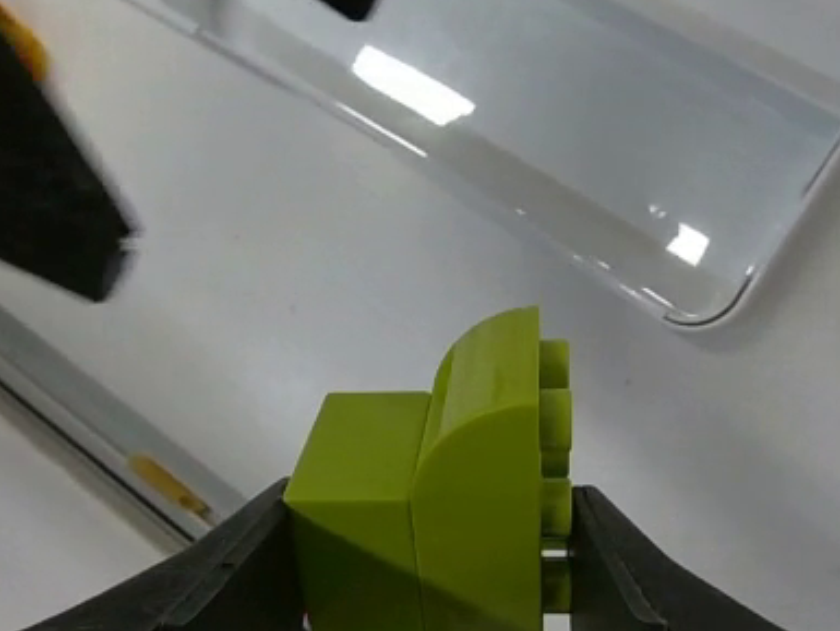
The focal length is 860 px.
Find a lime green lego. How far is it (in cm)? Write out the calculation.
Position in the image: (435, 520)
Edge pixels: (293, 479), (566, 479)
Size in pixels = 566 − 293 = 273 px
Physical size ≈ 4.1 cm
Depth = focal length × physical size / size in pixels = 860 × 4.1 / 273 = 12.9 cm
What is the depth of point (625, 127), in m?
0.315
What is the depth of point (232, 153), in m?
0.377
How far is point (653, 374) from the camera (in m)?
0.320
